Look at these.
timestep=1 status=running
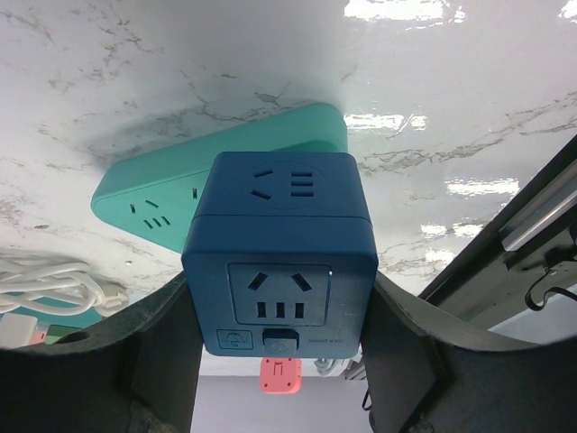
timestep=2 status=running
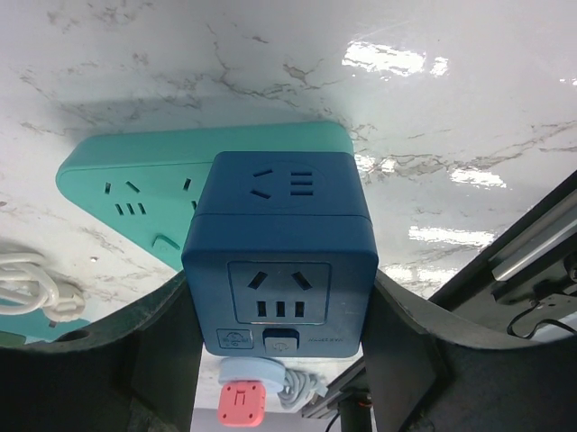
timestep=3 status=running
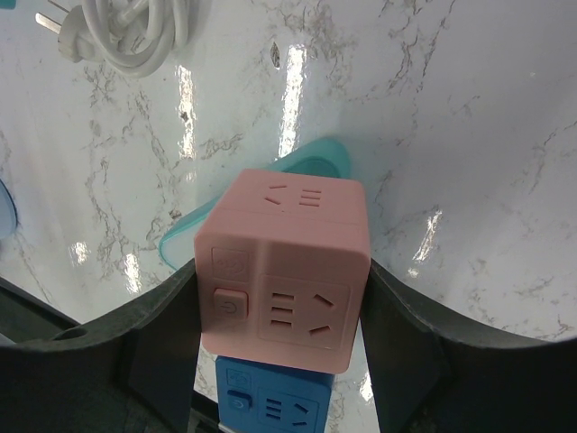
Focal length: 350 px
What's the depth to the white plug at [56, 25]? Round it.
It's 0.22 m away.
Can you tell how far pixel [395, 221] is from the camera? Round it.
Estimated at 0.21 m.
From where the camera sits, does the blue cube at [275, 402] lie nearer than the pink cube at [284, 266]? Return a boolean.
False
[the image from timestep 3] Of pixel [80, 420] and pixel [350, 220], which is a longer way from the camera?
Pixel [350, 220] is further.
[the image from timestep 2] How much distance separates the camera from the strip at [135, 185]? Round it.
I'd say 0.17 m.
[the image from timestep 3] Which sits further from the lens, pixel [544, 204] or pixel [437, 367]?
Pixel [544, 204].
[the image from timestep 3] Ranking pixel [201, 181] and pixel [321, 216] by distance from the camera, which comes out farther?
Pixel [201, 181] lies farther out.
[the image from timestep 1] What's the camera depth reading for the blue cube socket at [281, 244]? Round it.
Roughly 0.10 m from the viewpoint.
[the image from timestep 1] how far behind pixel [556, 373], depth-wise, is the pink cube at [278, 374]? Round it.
The pink cube at [278, 374] sits 0.50 m further back.
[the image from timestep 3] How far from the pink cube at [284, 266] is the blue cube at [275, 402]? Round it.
About 0.09 m.
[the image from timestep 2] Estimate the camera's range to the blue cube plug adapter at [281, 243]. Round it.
0.10 m.
